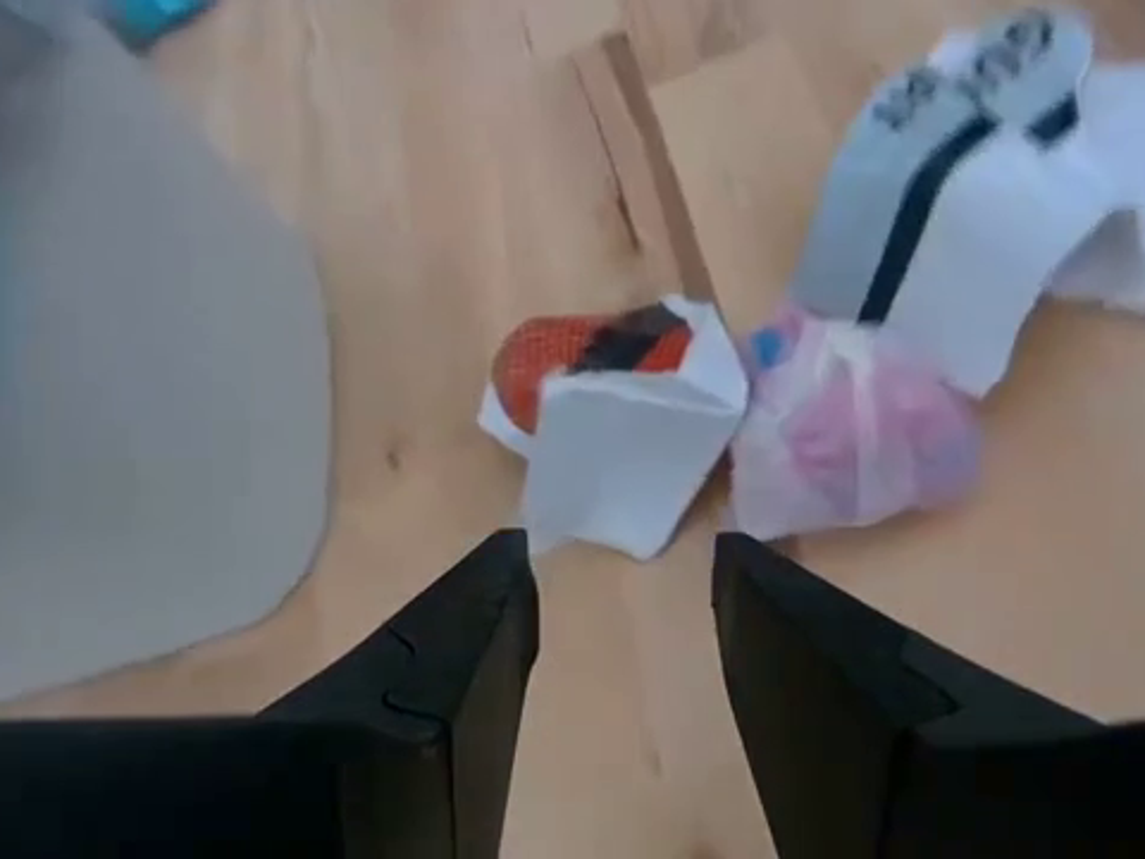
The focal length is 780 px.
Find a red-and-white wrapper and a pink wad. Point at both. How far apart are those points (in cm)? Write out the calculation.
Red-and-white wrapper: pixel (604, 409), depth ~ 17.2 cm
Pink wad: pixel (857, 442), depth ~ 15.8 cm
Difference across the image ~ 5.2 cm
Depth difference = 17.2 - 15.8 = 1.4 cm
Total distance = sqrt(difference across the image**2 + depth difference**2) = sqrt(5.2**2 + 1.4**2) = 5.4 cm
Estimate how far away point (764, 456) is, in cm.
16.4
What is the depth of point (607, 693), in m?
0.182
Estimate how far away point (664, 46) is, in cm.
25.6
